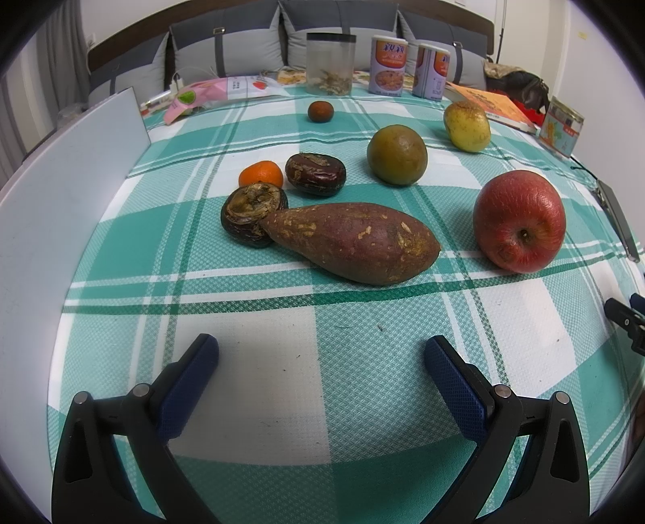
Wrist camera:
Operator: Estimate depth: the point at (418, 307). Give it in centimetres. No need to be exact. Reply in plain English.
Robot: The camera sees the point at (418, 307) at a depth of 12cm.
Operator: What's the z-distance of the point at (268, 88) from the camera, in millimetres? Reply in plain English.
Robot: The estimated depth of the point at (268, 88) from the camera is 332mm.
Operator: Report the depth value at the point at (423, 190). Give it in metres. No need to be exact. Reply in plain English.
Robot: The point at (423, 190) appears at a camera distance of 0.18m.
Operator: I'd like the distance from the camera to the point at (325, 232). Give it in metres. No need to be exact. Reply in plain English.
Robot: The z-distance from the camera to the point at (325, 232) is 0.11m.
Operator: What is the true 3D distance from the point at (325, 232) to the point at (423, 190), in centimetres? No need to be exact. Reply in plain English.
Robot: A straight line from the point at (325, 232) to the point at (423, 190) would be 12cm long.
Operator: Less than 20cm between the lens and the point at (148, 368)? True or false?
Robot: true
